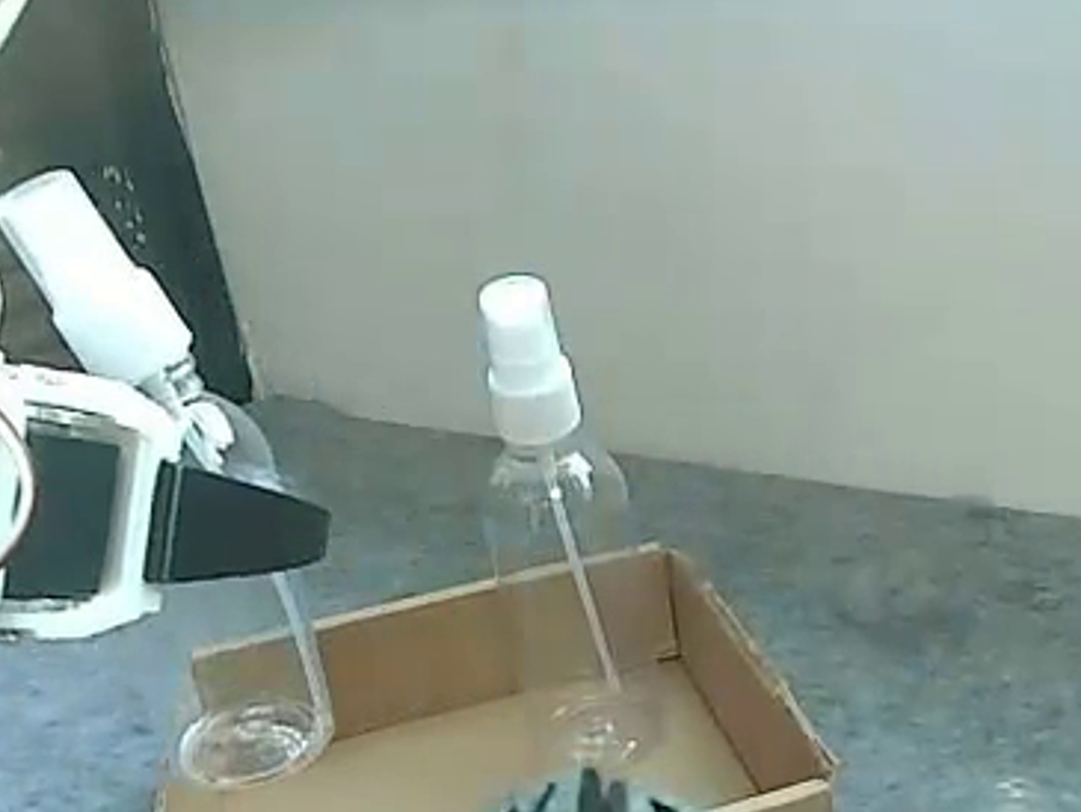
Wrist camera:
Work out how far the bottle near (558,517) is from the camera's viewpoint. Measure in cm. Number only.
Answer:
36.0
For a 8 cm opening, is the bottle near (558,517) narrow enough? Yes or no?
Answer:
Yes
